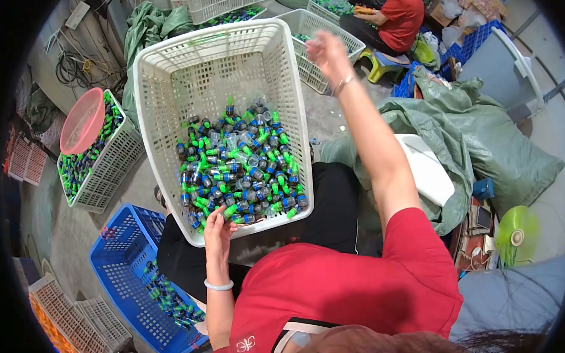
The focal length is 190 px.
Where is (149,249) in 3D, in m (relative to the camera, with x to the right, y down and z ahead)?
(-0.721, 0.384, 0.797)

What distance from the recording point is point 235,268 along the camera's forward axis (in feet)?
2.897

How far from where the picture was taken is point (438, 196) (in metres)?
0.406

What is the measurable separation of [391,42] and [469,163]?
1.041 metres

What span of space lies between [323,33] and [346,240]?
22.29 inches

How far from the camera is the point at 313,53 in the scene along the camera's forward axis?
356 millimetres

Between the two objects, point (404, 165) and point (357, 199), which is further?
point (357, 199)

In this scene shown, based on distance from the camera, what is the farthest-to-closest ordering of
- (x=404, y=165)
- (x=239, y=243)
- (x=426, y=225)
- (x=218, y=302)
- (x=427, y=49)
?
(x=427, y=49) → (x=239, y=243) → (x=218, y=302) → (x=404, y=165) → (x=426, y=225)

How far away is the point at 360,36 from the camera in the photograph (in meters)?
1.118

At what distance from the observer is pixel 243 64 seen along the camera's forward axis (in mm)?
660

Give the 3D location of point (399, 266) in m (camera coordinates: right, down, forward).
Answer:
(0.145, 0.115, 0.192)

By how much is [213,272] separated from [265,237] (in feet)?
1.679

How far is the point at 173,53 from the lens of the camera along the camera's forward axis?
39.9cm

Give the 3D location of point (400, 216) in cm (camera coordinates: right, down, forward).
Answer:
(17.6, 6.1, 24.7)

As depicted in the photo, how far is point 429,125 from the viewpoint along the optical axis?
514 mm

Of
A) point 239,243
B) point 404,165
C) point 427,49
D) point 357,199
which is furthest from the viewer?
point 427,49

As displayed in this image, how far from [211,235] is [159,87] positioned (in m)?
0.508

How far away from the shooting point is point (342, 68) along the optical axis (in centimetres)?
31.2

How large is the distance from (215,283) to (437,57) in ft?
7.810

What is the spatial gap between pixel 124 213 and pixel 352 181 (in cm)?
87.2

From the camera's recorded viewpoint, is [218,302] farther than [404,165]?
Yes

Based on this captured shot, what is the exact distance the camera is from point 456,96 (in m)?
0.573

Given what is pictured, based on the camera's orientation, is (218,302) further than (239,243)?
No
